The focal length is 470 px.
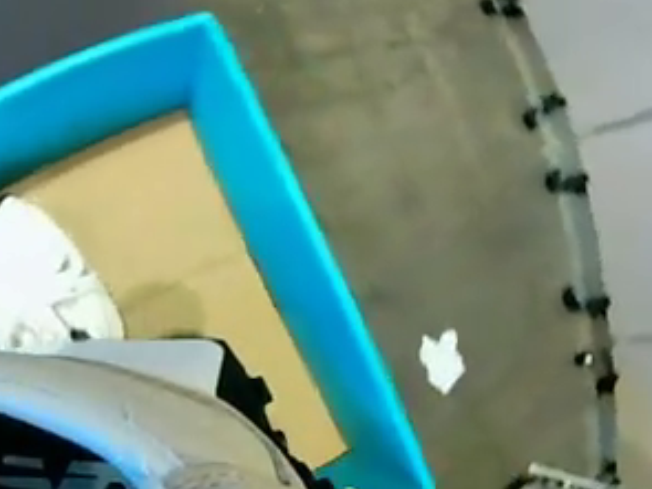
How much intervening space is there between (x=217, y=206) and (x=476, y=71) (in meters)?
1.525

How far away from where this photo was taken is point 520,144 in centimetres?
165.6

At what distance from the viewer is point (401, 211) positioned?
4.553 feet

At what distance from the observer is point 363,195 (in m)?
1.346

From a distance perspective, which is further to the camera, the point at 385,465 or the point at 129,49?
the point at 385,465

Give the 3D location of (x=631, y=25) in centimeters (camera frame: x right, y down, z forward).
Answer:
(106.6, -82.8, 126.3)

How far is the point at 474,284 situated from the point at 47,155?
1.354 metres

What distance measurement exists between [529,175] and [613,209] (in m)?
0.363

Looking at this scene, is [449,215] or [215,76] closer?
[215,76]

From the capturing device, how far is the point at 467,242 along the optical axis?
1.476 metres

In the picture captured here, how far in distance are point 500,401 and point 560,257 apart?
62.0 centimetres

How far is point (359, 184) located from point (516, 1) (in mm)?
1219

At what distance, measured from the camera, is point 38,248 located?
28.0 cm

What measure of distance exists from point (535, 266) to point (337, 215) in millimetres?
812

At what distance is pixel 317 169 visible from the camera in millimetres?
1300

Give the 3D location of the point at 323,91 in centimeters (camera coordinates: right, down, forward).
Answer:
(-0.4, -46.1, 135.1)

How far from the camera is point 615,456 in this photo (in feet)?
5.346

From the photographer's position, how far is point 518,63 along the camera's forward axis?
1.732 metres

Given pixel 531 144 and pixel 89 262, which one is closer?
pixel 89 262

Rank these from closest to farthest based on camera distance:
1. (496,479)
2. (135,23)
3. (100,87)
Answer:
1. (100,87)
2. (135,23)
3. (496,479)

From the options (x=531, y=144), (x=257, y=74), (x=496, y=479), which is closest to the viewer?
(x=257, y=74)

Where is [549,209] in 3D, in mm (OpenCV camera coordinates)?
(867, -163, 1674)

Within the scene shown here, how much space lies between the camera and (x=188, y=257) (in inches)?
15.04
